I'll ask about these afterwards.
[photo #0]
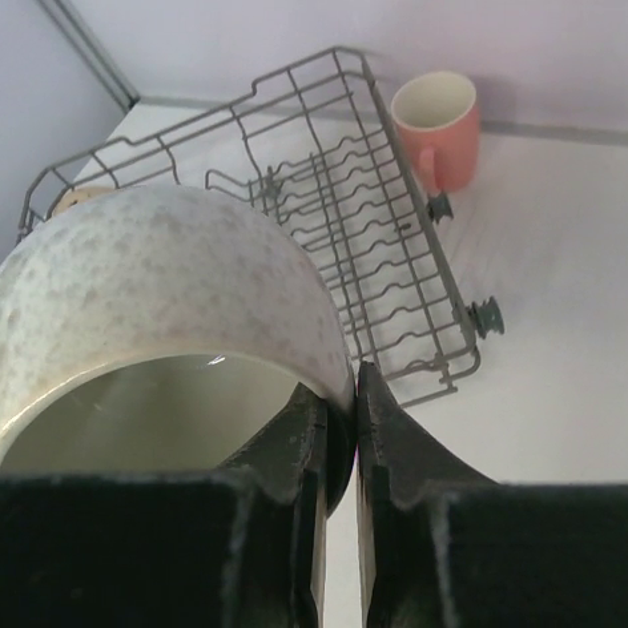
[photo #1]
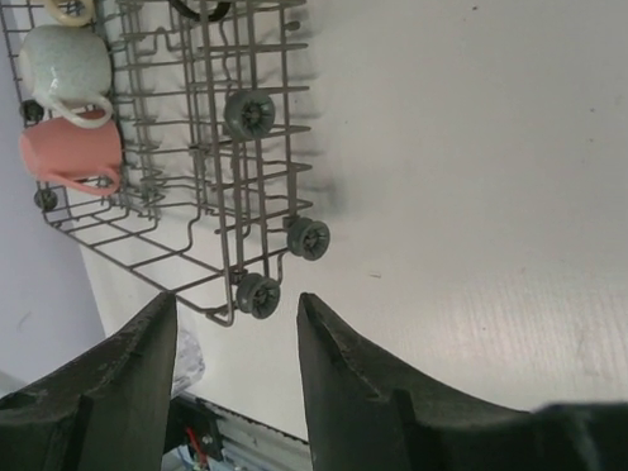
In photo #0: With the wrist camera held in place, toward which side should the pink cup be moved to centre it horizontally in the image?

left

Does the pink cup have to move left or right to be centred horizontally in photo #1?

right

